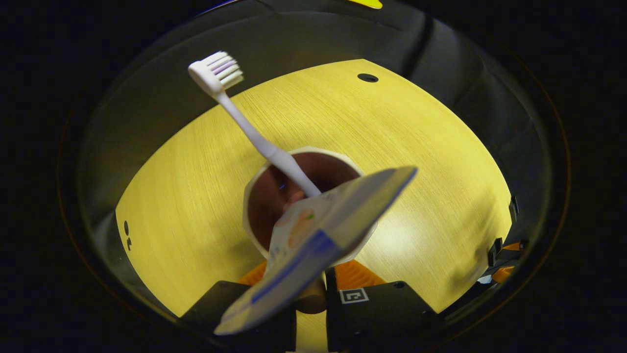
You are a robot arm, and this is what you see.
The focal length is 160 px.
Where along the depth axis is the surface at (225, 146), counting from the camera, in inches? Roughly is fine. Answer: About 9 in
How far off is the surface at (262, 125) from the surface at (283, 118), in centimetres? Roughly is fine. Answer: About 4 cm
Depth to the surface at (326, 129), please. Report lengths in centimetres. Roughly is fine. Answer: About 24 cm
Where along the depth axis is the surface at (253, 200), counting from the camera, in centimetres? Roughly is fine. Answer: About 9 cm
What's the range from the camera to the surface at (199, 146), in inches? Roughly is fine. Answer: About 9 in
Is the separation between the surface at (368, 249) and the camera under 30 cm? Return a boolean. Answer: True
